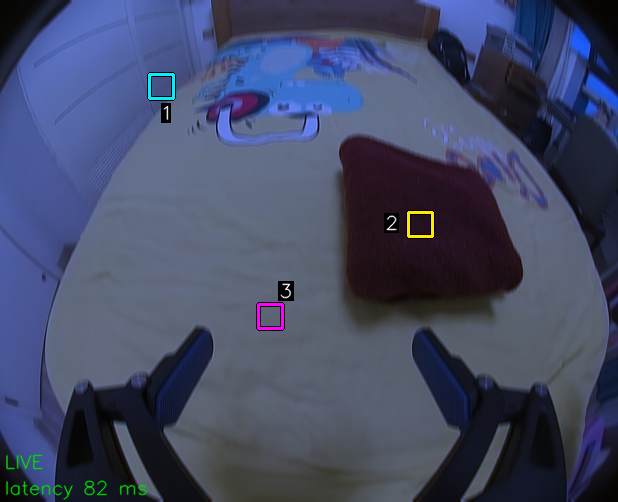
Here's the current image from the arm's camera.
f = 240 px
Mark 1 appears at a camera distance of 95.8 cm.
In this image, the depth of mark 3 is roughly 28.4 cm.
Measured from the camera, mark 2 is 25.6 cm away.
